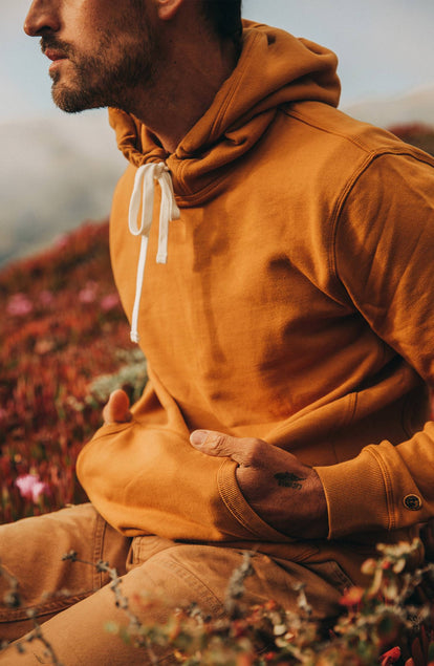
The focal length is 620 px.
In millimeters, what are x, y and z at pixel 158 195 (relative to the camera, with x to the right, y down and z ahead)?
(-217, -512, 2318)

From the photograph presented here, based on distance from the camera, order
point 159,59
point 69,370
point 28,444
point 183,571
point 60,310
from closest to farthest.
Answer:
point 183,571 → point 159,59 → point 28,444 → point 69,370 → point 60,310

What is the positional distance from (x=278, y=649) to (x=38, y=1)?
7.39 feet

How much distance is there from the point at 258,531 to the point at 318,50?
1.65m

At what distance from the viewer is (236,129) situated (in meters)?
2.00

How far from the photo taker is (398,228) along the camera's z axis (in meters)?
1.81

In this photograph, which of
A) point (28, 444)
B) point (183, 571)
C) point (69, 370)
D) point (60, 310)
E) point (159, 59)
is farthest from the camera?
point (60, 310)

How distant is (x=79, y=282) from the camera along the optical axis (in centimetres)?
930

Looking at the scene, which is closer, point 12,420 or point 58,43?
point 58,43

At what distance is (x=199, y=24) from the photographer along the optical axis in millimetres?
2143

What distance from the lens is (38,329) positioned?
6.88 meters

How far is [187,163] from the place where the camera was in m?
2.04

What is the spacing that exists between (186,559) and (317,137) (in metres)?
1.34

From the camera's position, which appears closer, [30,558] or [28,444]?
[30,558]

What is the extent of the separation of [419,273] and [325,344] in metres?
0.39

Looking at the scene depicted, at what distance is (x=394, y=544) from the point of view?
6.66 ft

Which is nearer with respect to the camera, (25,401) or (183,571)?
(183,571)

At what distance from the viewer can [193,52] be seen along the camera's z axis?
2127mm

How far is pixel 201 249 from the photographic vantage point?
2117mm

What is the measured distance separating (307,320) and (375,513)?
0.62 m

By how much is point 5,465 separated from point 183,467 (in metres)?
1.88

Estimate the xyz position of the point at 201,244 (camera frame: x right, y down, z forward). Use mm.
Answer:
(-52, -299, 2115)

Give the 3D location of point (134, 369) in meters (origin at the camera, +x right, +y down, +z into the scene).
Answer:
(-0.63, 0.28, 4.75)
